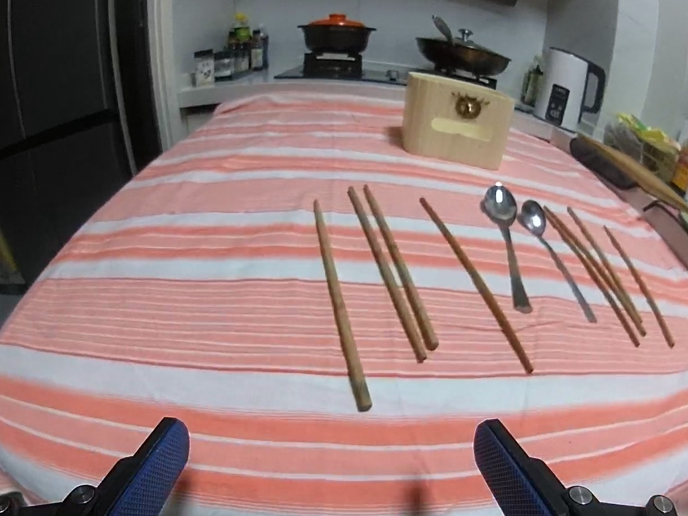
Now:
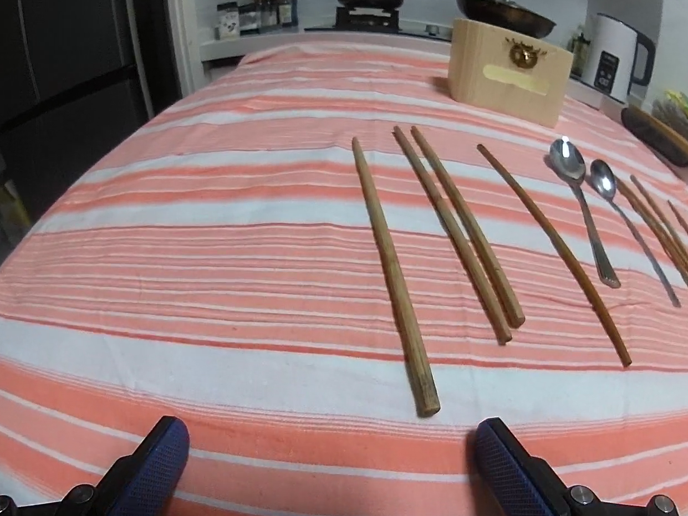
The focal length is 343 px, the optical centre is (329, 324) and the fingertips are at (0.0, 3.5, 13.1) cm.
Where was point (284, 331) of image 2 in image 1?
[266, 359]
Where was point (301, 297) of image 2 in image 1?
[277, 335]
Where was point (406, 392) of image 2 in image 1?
[349, 395]
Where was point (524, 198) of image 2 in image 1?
[453, 245]
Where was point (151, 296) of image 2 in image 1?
[166, 335]
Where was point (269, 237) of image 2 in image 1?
[252, 290]
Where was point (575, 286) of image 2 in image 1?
[489, 315]
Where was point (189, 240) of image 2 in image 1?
[191, 291]
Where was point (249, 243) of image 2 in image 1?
[237, 295]
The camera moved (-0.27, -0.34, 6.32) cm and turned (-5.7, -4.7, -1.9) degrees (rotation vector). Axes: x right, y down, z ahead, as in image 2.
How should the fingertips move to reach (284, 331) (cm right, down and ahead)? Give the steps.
Same point in image 1: (266, 359)
Lens distortion: small
With the camera's turn undone = (266, 359) rotated by (5.7, 4.7, 1.9) degrees = (294, 323)
Parallax in x = 294 - 284 = 10 px
Pixels from centre = 294 - 329 = -35 px
Depth = (focal length * move right - pixels from centre * move ahead) / parallax = (343 * (-0.27) - (-35) * 6.32) / 10 = (-92.61 - (-221.2)) / 10 = 128.59 / 10 = 12.9 cm
Right of the camera = (x - centre x) * depth / focal length = (284 - 329) * 12.9 / 343 = -1.7 cm
Down from the camera = (y - centre y) * depth / focal length = (331 - 324) * 12.9 / 343 = 0.3 cm
Offset = (right, down, depth) - fingertips = (-1.7, 0.3, 12.9) - (0.0, 3.5, 13.1) = (-1.7, -3.2, -0.2) cm
If I closed now, would that point be between the fingertips? no
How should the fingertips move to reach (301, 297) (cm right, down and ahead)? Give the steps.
Same point in image 1: (277, 335)
Lens distortion: small
With the camera's turn undone = (277, 335) rotated by (5.7, 4.7, 1.9) degrees = (306, 300)
Parallax in x = 306 - 301 = 5 px, too small to triangulate
Depth by eye ≈ 14.8 cm
Right of the camera = (x - centre x) * depth / focal length = (301 - 329) * 14.8 / 343 = -1.2 cm
Down from the camera = (y - centre y) * depth / focal length = (297 - 324) * 14.8 / 343 = -1.2 cm
Offset = (right, down, depth) - fingertips = (-1.2, -1.2, 14.8) - (0.0, 3.5, 13.1) = (-1.2, -4.7, 1.7) cm
If I closed now, would that point be between the fingertips? no
